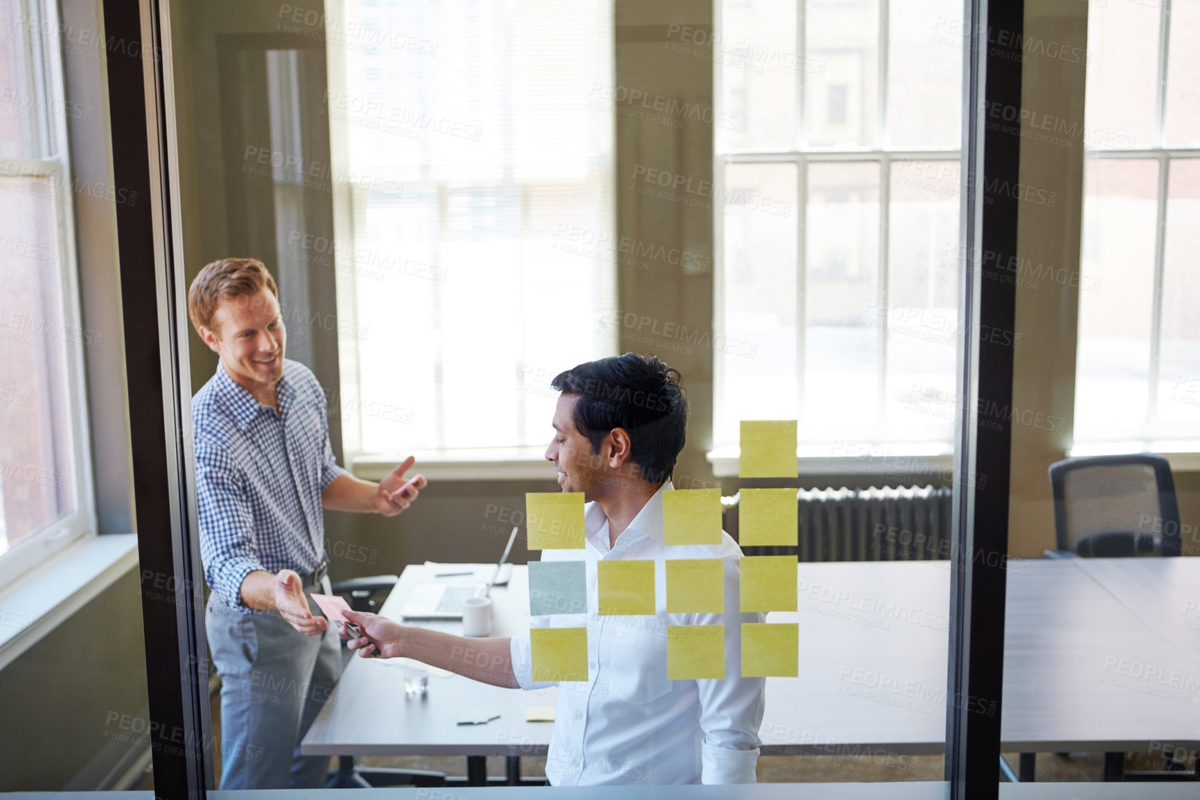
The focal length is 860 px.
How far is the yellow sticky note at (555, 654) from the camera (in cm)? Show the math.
Edges: (531, 654), (587, 654)
Physical span ≈ 9.5 cm
Apparent span = 587 - 531 = 56 px
Distance from the camera = focal length · physical span / apparent span = 860 · 9.5 / 56 = 145.9 cm
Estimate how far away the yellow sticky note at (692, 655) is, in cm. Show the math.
Edges: (667, 652), (724, 652)
Physical span ≈ 9.4 cm
Apparent span = 724 - 667 = 57 px
Distance from the camera = focal length · physical span / apparent span = 860 · 9.4 / 57 = 141.8 cm
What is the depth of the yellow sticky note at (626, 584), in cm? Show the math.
Edges: (597, 587), (655, 587)
Physical span ≈ 9.4 cm
Apparent span = 655 - 597 = 58 px
Distance from the camera = focal length · physical span / apparent span = 860 · 9.4 / 58 = 139.4 cm
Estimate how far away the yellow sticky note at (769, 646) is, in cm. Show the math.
Edges: (741, 649), (798, 649)
Physical span ≈ 9.4 cm
Apparent span = 798 - 741 = 57 px
Distance from the camera = focal length · physical span / apparent span = 860 · 9.4 / 57 = 141.8 cm
